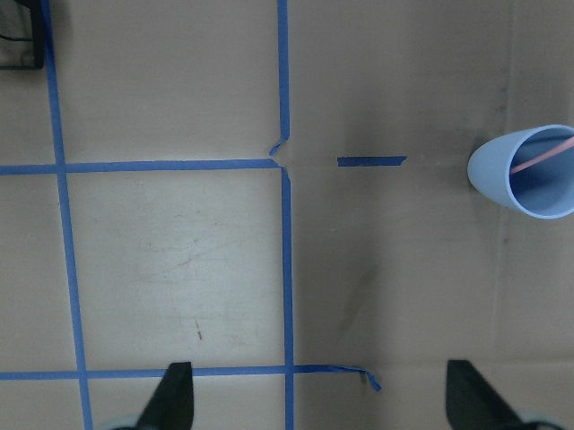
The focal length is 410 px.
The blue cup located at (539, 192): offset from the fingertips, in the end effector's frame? Right by 9.2 inches, up by 2.2 inches, forward by 10.0 inches
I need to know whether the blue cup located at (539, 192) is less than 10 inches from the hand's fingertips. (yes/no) No
